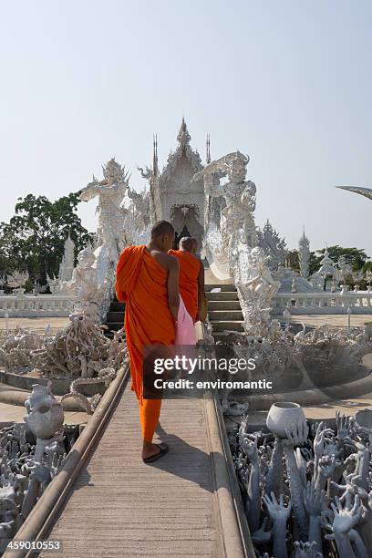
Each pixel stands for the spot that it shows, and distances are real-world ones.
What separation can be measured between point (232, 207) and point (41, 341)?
5.20m

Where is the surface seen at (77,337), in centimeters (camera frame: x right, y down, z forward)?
(-125, 68, 525)

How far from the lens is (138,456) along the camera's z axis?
2.96 meters

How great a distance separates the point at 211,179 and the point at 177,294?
13398 mm

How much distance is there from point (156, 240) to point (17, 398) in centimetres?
307

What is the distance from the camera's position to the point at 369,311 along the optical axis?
1122 centimetres

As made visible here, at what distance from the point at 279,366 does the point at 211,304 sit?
9.89ft

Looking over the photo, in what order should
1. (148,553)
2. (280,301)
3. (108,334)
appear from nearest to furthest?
1. (148,553)
2. (108,334)
3. (280,301)

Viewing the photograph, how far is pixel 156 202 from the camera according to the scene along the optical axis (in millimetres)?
21719

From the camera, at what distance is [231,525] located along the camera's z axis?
2.18m

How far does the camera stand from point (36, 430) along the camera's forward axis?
3.12 metres

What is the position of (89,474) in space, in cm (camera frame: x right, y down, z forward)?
(-58, 117, 273)

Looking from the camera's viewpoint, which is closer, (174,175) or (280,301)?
(280,301)

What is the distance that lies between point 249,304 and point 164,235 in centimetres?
430

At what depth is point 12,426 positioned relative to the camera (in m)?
4.05

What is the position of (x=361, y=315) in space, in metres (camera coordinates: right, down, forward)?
(4.21, 0.88, 10.93)

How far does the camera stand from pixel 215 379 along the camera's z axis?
4387 mm

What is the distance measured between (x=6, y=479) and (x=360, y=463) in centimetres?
237

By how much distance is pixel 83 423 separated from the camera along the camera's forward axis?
13.5ft

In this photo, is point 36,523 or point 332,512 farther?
point 332,512

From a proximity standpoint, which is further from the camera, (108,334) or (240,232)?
(240,232)

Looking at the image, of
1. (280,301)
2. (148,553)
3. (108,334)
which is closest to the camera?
(148,553)

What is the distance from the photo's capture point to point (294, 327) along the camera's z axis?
7.91m
